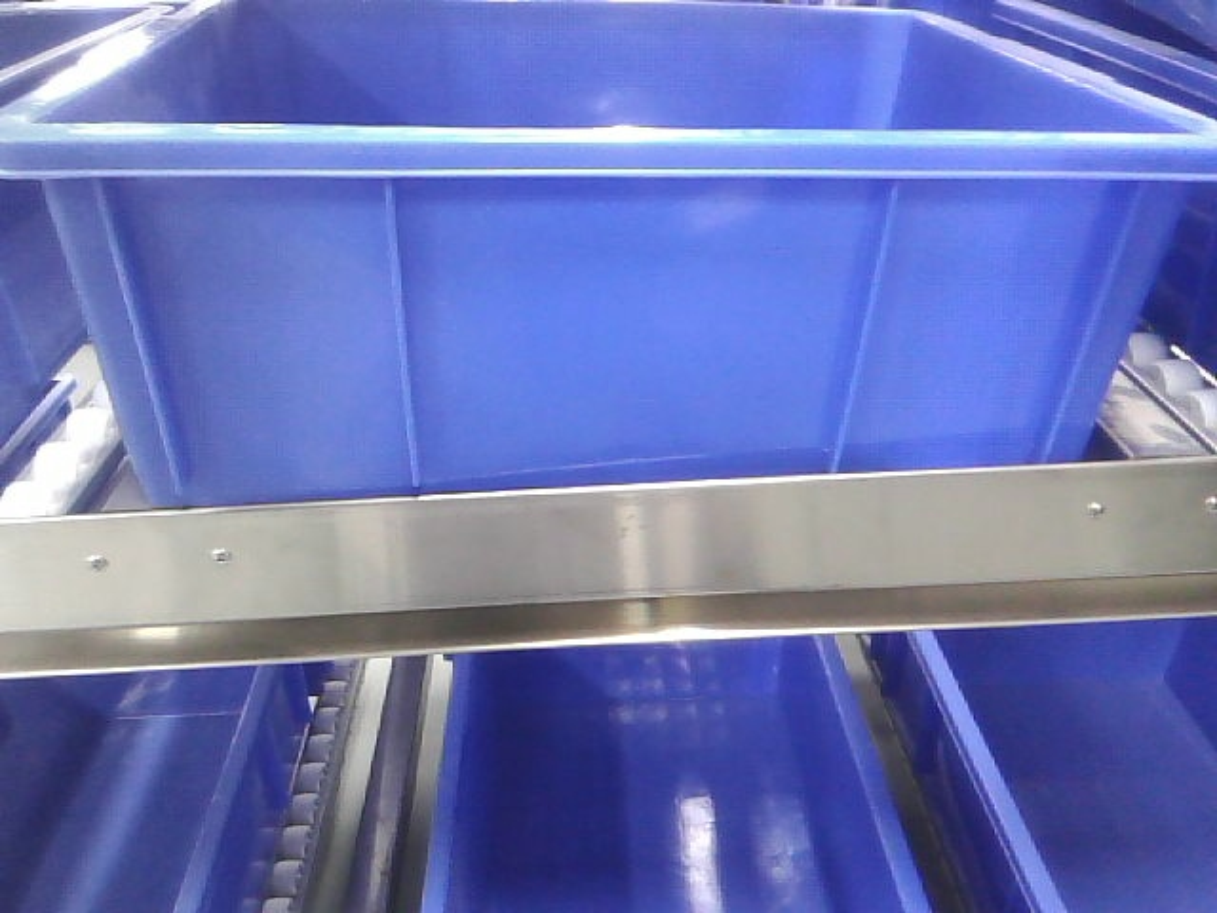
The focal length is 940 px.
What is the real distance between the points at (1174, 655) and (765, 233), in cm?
89.3
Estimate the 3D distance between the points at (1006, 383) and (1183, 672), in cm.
74.3
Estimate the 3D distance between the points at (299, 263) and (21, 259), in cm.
28.5
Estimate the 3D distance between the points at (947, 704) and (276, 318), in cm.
66.3
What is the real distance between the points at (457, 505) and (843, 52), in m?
0.45
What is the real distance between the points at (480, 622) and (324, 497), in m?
0.12
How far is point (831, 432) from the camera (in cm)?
42.8
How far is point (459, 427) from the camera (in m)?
0.41
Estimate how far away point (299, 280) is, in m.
0.37
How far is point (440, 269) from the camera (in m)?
0.37
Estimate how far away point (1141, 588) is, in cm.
50.6
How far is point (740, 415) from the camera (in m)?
0.42
